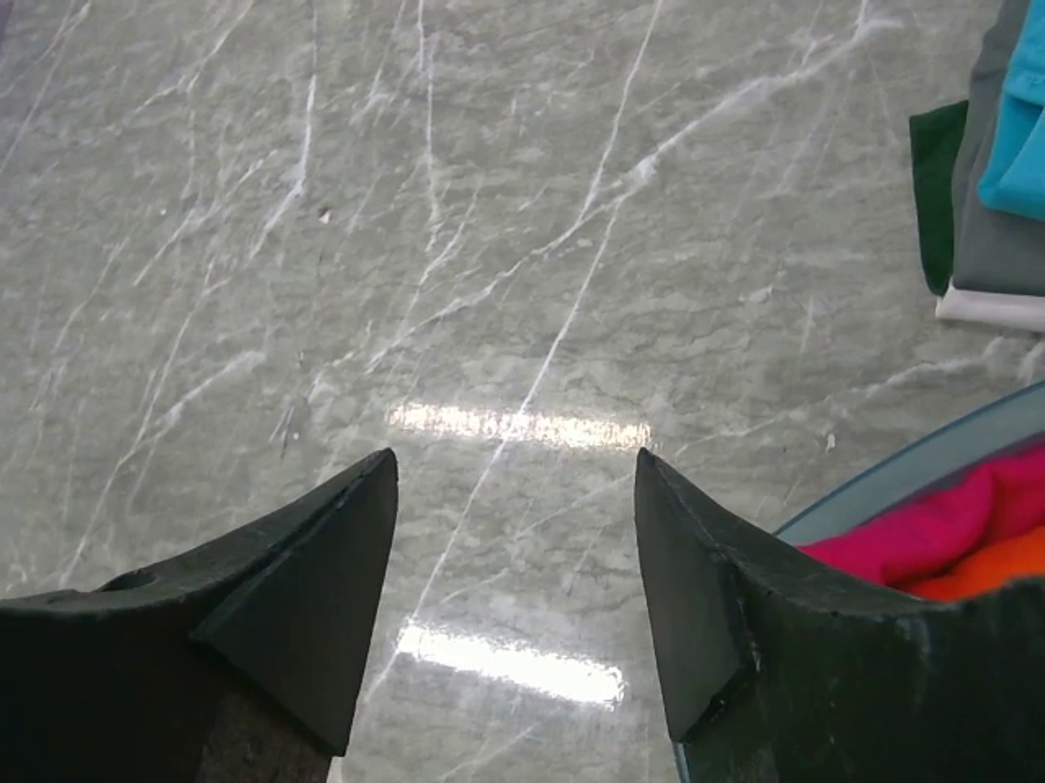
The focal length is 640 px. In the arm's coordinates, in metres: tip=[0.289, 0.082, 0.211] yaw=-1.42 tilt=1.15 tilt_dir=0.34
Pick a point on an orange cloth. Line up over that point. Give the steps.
Orange cloth: at (1014, 558)
Where the gripper would land: (681, 509)
Gap right in the picture ≈ 0.123 m
Gap up in the picture ≈ -0.022 m
Picture right, in the arm's axes = (cos(yaw), sin(yaw)) = (cos(-1.42), sin(-1.42)) = (0.150, -0.989)
Picture up, in the arm's axes = (-sin(yaw), cos(yaw)) = (0.989, 0.150)
Move = gap right · picture right + gap up · picture up = 0.123 · (0.150, -0.989) + (-0.022) · (0.989, 0.150) = (-0.003, -0.125) m
Target = tip + move = (0.289, 0.082) + (-0.003, -0.125) = (0.286, -0.043) m
Distance to move = √((-0.003)² + (-0.125)²) = 0.125 m
Lined up before moving (within 0.02 m)? 0.125 ≥ 0.02, so no
